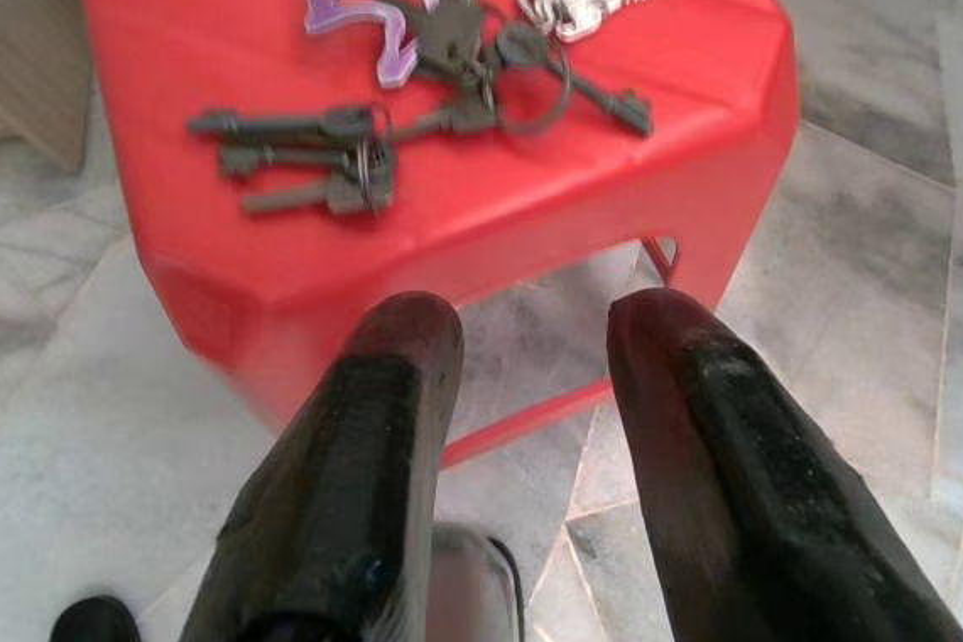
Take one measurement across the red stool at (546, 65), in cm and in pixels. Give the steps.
True size ≈ 26.3 cm
Edge pixels: (118, 160), (782, 14)
Apparent size = √((782 - 118)² + (160 - 14)²) = 680 px
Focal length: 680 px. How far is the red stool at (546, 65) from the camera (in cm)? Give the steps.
Depth = focal length · true size / apparent size = 680 · 26.3 / 680 = 26.3 cm
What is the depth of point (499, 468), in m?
0.62
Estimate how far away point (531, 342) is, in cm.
66.9
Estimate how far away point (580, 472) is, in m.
0.62
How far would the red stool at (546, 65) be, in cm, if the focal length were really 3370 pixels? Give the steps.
Depth = focal length · true size / apparent size = 3370 · 26.3 / 680 = 130.3 cm
